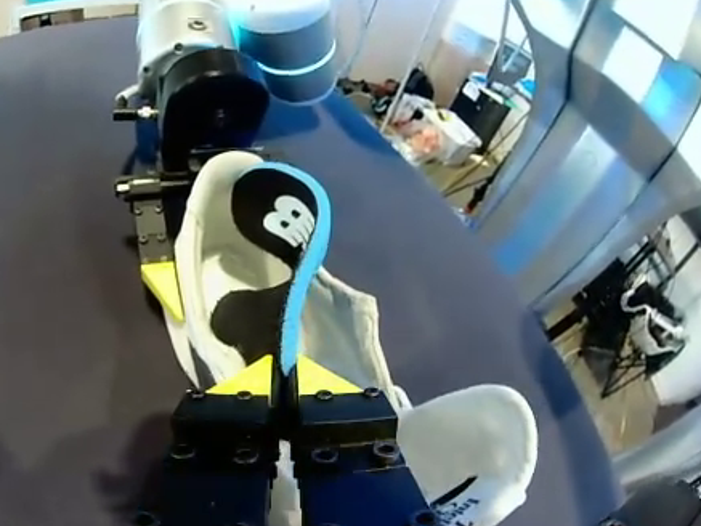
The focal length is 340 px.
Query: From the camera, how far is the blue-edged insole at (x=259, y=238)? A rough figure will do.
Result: 18 cm
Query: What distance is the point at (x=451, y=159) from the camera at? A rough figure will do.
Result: 222 cm
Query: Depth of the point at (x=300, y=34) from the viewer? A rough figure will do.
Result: 28 cm
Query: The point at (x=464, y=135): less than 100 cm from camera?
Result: no
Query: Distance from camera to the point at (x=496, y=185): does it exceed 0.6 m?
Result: yes
